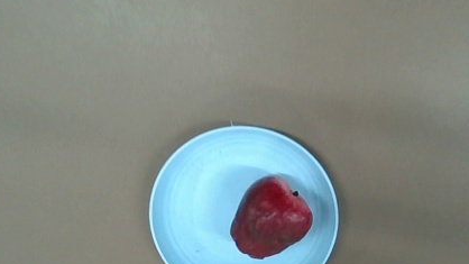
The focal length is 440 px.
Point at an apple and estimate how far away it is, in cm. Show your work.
Position in the image: (272, 217)
Endpoints: (239, 249), (296, 192)
Apparent size = sqrt((296 - 239)^2 + (249 - 192)^2) = 81 px
True size: about 7.7 cm
Depth = focal length * true size / apparent size = 440 * 7.7 / 81 = 41.8 cm
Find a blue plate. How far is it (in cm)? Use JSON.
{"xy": [190, 226], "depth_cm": 48.2}
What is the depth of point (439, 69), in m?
0.439
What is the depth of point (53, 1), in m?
0.428
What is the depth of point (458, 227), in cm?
48.2
